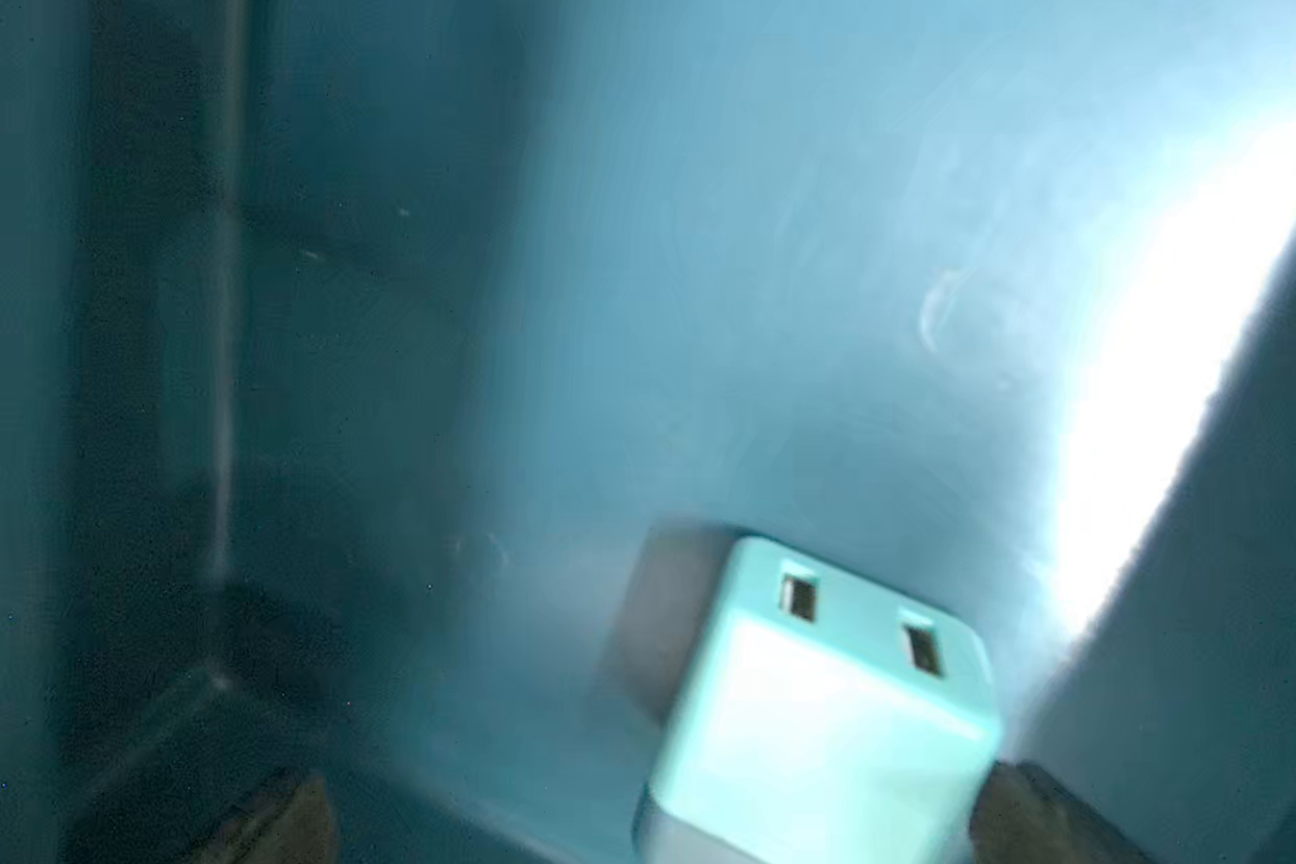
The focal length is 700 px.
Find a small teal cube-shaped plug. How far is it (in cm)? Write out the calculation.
Location: (822, 733)
Endpoints: (673, 698), (965, 820)
Size in the image = √((965 - 673)² + (820 - 698)²) = 316 px
Physical size ≈ 4.0 cm
Distance from the camera = focal length × physical size / size in the image = 700 × 4.0 / 316 = 8.9 cm
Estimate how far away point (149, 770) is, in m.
0.138
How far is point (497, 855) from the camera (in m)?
0.143
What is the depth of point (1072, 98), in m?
0.089
